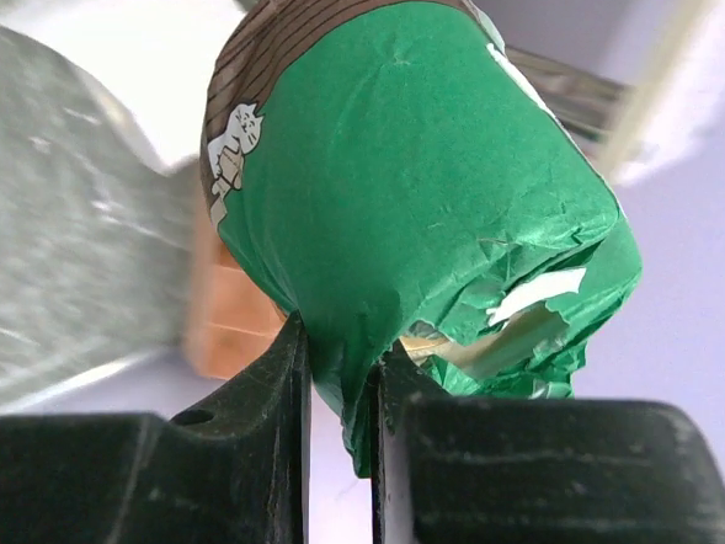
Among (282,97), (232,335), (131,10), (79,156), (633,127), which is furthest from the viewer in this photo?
(232,335)

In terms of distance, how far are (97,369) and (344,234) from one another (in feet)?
1.66

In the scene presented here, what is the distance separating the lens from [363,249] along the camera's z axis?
116 mm

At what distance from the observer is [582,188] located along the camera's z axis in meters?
0.12

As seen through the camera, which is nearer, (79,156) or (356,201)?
(356,201)

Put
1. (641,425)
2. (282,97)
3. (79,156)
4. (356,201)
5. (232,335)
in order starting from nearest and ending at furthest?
1. (641,425)
2. (356,201)
3. (282,97)
4. (79,156)
5. (232,335)

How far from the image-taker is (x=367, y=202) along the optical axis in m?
0.12

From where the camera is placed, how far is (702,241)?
47.1 centimetres

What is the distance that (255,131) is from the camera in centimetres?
15.0

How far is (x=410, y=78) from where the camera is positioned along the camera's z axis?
0.438 ft

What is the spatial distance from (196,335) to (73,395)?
138 millimetres

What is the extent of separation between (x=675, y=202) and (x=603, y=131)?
30.3 centimetres

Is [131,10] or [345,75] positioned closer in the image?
[345,75]

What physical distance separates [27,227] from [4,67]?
0.12 m

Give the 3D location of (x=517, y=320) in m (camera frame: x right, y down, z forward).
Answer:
(0.047, 0.015, 0.147)

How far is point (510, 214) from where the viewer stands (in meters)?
0.11

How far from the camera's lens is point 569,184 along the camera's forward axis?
11.7 centimetres

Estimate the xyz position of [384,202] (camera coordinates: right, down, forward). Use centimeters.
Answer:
(0.6, -1.7, 12.1)

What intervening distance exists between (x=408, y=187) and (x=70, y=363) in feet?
1.63

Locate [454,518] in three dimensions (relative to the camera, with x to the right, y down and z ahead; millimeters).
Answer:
(6, 15, 30)

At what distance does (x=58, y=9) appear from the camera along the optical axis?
11.49 inches

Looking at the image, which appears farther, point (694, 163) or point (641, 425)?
point (694, 163)

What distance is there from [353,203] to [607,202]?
62 mm
